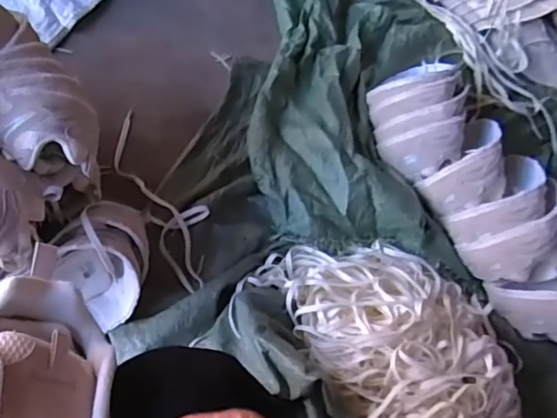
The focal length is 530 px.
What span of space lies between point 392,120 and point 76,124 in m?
0.56

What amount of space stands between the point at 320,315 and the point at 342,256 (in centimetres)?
17.0

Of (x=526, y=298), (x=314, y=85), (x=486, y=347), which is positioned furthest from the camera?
(x=314, y=85)

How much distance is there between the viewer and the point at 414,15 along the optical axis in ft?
4.18

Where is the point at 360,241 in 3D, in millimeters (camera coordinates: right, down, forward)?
(126, 55, 925)

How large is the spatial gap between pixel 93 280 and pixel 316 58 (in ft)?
2.13

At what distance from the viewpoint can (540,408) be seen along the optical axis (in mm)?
895

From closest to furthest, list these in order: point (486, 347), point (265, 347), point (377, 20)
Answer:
point (265, 347), point (486, 347), point (377, 20)

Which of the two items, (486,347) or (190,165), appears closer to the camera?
(486,347)

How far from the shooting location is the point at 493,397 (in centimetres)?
71.2

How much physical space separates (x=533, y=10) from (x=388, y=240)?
24.80 inches

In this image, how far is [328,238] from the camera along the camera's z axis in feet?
2.96

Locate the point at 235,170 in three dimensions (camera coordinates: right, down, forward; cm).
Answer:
(-8.4, -6.9, 95.7)

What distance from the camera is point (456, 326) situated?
77.9 cm

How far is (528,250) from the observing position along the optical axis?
889mm

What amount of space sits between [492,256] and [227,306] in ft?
1.41

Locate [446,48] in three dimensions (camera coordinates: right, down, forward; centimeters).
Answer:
(34.6, -34.5, 126.2)

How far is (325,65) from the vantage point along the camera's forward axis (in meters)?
1.08

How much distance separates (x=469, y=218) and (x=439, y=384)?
33.5cm

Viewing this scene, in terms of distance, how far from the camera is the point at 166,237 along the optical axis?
825 mm

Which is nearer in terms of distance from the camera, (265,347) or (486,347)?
(265,347)

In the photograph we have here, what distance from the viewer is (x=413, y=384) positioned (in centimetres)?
68.6

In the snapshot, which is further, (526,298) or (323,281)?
(526,298)
